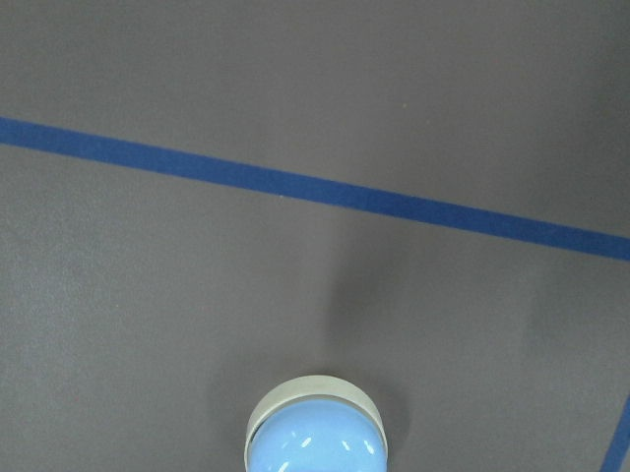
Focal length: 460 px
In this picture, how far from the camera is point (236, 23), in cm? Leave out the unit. 17.8
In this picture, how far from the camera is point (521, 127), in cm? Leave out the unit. 19.2
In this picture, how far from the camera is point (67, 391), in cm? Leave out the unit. 21.1
